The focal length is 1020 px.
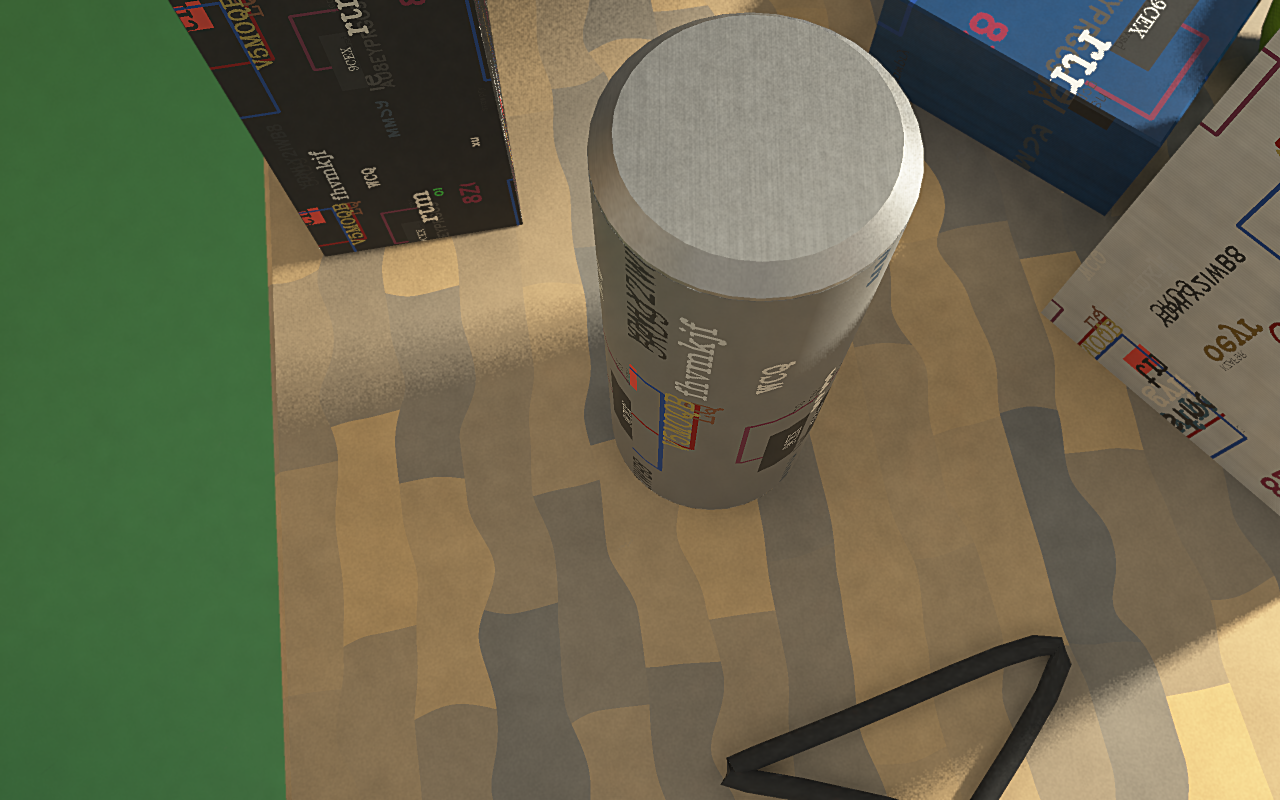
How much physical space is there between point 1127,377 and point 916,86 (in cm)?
10.7

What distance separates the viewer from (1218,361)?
250 mm

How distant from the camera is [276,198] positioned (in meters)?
0.308

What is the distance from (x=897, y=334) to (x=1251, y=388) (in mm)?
88

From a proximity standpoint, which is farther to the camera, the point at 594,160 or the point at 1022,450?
the point at 1022,450

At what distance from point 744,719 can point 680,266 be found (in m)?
0.145

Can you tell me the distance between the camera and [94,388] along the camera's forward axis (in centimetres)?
128.3

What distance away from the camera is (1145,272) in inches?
9.80

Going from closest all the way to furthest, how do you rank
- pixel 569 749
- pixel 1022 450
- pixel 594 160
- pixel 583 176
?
pixel 594 160
pixel 569 749
pixel 1022 450
pixel 583 176

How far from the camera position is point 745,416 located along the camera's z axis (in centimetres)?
20.1

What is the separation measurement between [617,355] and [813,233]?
64 mm

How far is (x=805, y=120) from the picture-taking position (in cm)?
15.8

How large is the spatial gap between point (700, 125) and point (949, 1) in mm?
167

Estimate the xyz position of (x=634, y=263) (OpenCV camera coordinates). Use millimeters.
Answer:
(-1, -21, 158)

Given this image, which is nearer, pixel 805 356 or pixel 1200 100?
pixel 805 356

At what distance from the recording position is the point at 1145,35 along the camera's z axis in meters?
0.282

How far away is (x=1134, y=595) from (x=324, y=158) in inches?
9.31

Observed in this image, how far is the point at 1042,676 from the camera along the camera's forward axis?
255 millimetres

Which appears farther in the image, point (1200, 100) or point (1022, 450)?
point (1200, 100)

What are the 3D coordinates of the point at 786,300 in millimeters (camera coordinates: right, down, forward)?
(22, -15, 152)

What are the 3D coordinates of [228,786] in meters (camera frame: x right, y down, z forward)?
(-0.452, 0.424, 1.117)

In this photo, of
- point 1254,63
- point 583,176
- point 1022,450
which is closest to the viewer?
point 1254,63

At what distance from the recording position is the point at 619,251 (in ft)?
0.525
